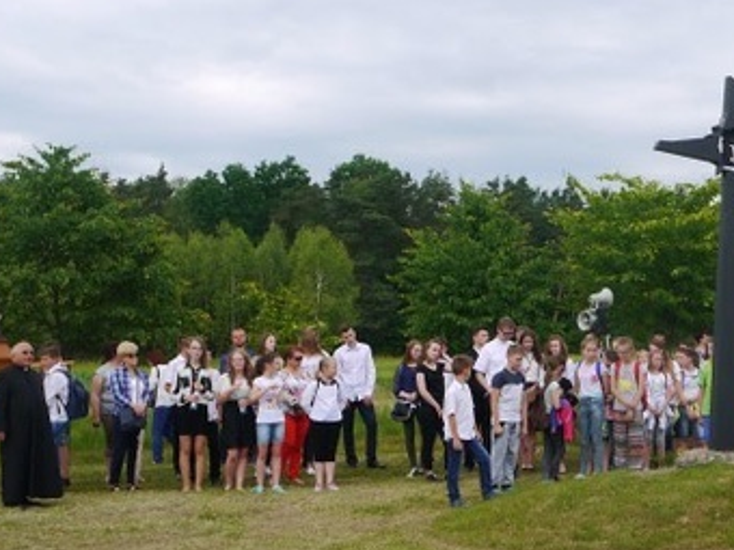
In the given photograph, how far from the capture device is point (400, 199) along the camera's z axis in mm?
79407

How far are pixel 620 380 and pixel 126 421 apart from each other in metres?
6.17

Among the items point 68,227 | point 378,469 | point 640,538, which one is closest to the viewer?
point 640,538

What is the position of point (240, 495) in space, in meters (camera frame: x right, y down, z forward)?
(-1.47, 2.61, 15.71)

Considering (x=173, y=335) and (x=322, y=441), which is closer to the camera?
(x=322, y=441)

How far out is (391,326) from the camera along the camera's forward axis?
69653mm

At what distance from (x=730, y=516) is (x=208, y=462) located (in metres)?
9.51

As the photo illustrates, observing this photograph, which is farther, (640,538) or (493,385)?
(493,385)

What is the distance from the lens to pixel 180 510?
47.4 feet

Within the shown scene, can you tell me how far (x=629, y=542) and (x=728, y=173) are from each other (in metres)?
5.50

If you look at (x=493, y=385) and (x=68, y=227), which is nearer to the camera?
(x=493, y=385)

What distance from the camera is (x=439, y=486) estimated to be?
53.1 feet

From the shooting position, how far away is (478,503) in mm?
13527

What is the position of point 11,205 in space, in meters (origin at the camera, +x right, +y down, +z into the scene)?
(-8.48, -1.68, 32.50)

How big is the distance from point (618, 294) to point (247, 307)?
14.8 m

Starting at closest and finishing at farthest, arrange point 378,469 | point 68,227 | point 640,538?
point 640,538
point 378,469
point 68,227

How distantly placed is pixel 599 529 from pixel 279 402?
18.3ft

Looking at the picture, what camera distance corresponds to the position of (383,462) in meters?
19.7

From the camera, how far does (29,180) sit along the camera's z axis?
107 ft

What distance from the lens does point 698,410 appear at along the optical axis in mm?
18066

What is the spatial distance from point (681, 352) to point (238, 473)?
6.22 m

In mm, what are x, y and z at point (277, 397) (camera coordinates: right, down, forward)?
(-1050, 1473, 15775)

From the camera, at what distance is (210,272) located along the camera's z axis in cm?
5483
